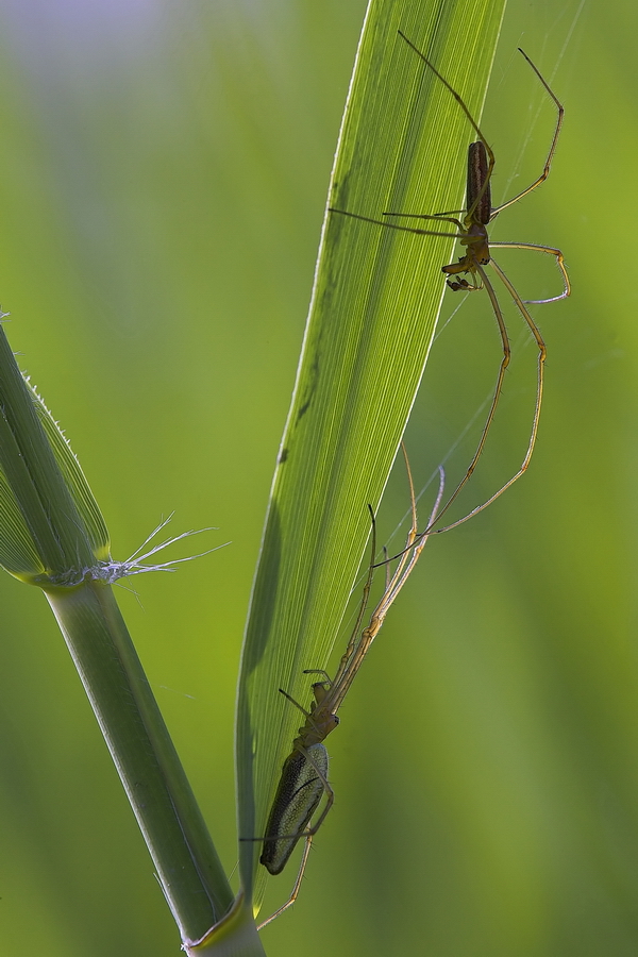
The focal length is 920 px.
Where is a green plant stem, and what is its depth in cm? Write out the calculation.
Pixel: (145, 757)
Edges: (78, 588), (208, 926)
Span in the image = sqrt((208 - 78)^2 + (926 - 588)^2) = 362 px
Physical span ≈ 2.6 cm
Depth = focal length * physical span / span in the image = 920 * 2.6 / 362 = 6.6 cm
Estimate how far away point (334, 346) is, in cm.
7.0
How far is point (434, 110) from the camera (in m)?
0.07
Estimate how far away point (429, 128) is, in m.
0.07
